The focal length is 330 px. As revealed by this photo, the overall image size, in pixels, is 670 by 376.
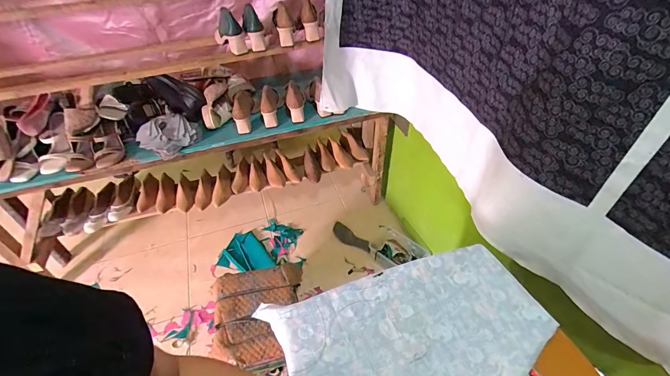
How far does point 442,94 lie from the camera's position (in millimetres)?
1245

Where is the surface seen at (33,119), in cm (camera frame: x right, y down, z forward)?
(-113.5, -26.0, 125.2)

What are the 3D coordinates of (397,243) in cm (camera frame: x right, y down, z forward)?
(29.5, 26.1, 156.4)

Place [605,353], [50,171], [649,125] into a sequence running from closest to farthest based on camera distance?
[649,125] < [605,353] < [50,171]

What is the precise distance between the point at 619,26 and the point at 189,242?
174.5 cm

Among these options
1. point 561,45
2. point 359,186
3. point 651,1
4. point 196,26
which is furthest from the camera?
point 359,186

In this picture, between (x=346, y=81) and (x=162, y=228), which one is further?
(x=162, y=228)

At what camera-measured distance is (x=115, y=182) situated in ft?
5.065

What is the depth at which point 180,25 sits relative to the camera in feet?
4.550

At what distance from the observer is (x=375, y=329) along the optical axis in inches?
23.74

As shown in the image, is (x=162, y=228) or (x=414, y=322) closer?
(x=414, y=322)

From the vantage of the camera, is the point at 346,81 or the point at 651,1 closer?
the point at 651,1

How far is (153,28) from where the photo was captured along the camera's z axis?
131.4cm

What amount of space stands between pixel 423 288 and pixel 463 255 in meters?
0.131

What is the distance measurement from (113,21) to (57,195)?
0.849 m

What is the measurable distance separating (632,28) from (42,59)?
1.794 meters

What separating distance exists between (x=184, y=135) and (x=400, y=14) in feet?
2.857

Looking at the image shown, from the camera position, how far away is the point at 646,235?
0.554 meters

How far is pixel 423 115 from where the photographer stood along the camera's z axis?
129.9 centimetres

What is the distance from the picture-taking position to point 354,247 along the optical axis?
1569 millimetres

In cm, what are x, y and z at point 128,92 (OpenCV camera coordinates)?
(-80.4, -37.3, 129.4)

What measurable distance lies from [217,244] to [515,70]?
1.506 meters

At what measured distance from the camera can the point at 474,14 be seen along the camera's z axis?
0.828m
